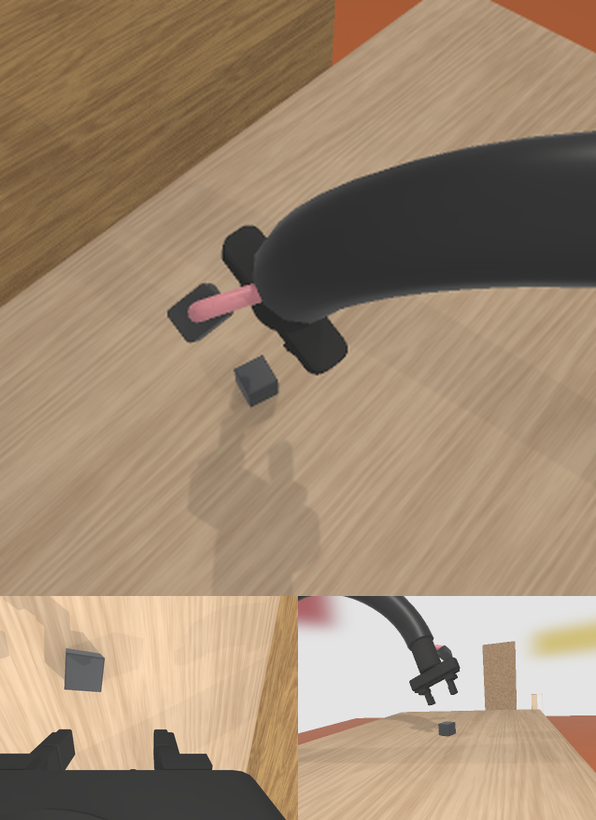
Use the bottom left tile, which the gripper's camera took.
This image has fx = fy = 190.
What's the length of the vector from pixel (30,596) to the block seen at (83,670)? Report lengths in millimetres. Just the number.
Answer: 73
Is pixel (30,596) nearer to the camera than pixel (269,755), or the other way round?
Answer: pixel (30,596)
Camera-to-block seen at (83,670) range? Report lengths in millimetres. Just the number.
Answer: 162
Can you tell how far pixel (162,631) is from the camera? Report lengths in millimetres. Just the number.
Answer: 208
